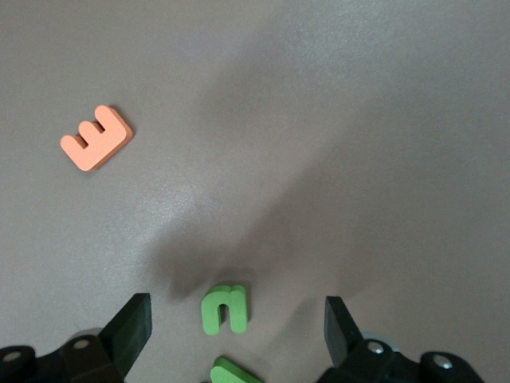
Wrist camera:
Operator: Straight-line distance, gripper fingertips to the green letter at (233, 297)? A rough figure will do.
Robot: About 0.01 m.
